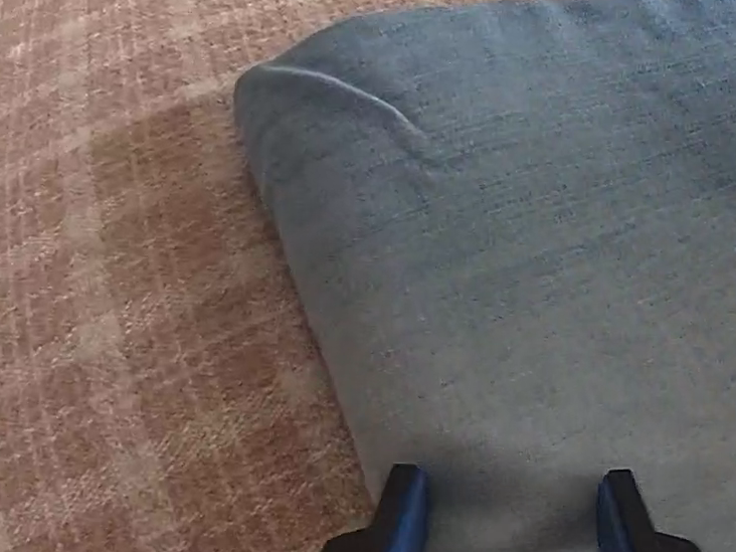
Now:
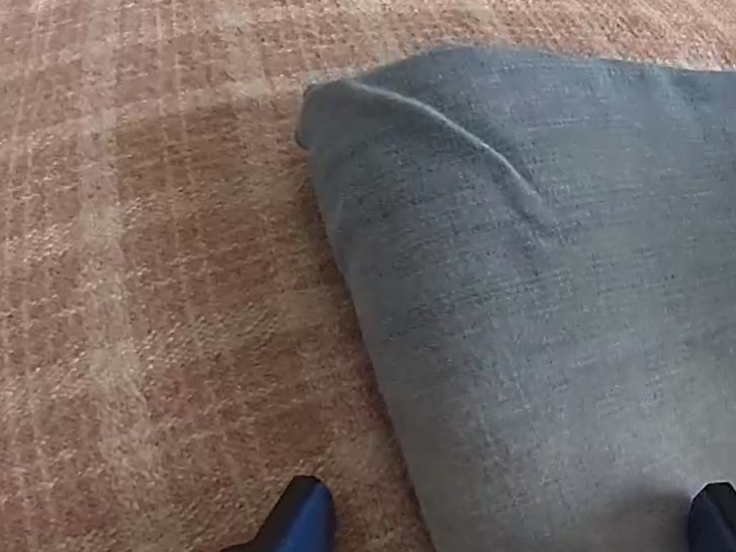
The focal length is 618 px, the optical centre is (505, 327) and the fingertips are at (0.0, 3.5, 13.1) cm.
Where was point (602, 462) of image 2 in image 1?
[495, 360]
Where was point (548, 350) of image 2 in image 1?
[438, 266]
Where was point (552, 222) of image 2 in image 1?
[437, 155]
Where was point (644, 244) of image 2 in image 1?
[531, 161]
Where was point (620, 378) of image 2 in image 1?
[510, 284]
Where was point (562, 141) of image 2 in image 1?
[446, 82]
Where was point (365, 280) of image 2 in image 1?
[288, 231]
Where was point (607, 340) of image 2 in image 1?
[496, 251]
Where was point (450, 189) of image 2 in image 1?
[347, 141]
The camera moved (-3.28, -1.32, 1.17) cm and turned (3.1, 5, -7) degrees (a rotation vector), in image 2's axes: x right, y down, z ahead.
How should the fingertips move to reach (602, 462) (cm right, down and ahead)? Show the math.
Match in image 1: (495, 360)
Lens distortion: small
Corrected for the turn = (495, 360) rotated by (-3.1, -5, 7) degrees = (435, 389)
Shift in x = 435 - 602 = -167 px
Pixels from centre = 435 - 505 = -70 px
Depth = (focal length * move right - pixels from centre * move ahead) / shift = (618 * (-3.28) - (-70) * 1.17) / (-167) = (-2027.04 - (-81.9)) / (-167) = -1945.14 / (-167) = 11.6 cm
Right of the camera = (x - centre x) * depth / focal length = (602 - 505) * 11.6 / 618 = 1.8 cm
Down from the camera = (y - centre y) * depth / focal length = (462 - 327) * 11.6 / 618 = 2.5 cm
From the fingertips = (right, down, depth) - fingertips = (1.8, 2.5, 11.6) - (0.0, 3.5, 13.1) = (1.8, -1.0, -1.5) cm
If I closed now, would that point be between the fingertips? maybe
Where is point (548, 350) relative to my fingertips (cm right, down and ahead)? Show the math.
Match in image 1: (438, 266)
Lens distortion: small
Corrected for the turn = (438, 266) rotated by (-3.1, -5, 7) degrees = (389, 288)
Shift in x = 389 - 548 = -159 px
Pixels from centre = 389 - 505 = -116 px
Depth = (focal length * move right - pixels from centre * move ahead) / shift = (618 * (-3.28) - (-116) * 1.17) / (-159) = (-2027.04 - (-135.72)) / (-159) = -1891.32 / (-159) = 11.9 cm
Right of the camera = (x - centre x) * depth / focal length = (548 - 505) * 11.9 / 618 = 0.8 cm
Down from the camera = (y - centre y) * depth / focal length = (350 - 327) * 11.9 / 618 = 0.4 cm
From the fingertips = (right, down, depth) - fingertips = (0.8, 0.4, 11.9) - (0.0, 3.5, 13.1) = (0.8, -3.1, -1.2) cm
If I closed now, would that point be between the fingertips? no
